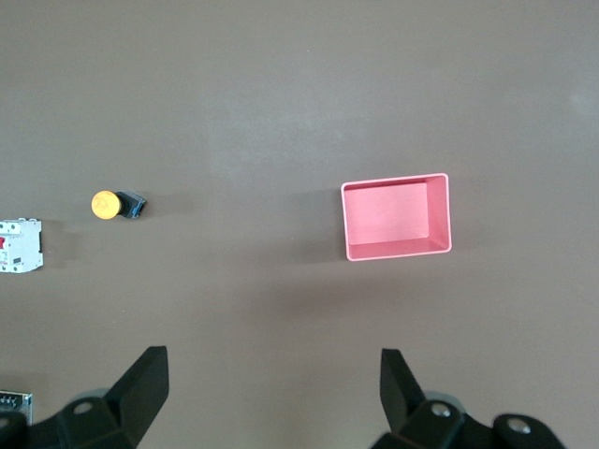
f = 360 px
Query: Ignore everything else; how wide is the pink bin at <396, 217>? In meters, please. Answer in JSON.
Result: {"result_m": 0.152}
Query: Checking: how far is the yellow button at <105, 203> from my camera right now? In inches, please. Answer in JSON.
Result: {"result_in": 19.3}
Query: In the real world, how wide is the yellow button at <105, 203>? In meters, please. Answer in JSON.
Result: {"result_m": 0.039}
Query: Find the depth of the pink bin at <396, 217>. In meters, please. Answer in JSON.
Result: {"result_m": 0.561}
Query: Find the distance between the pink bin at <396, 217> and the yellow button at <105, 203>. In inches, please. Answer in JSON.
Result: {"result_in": 16.5}
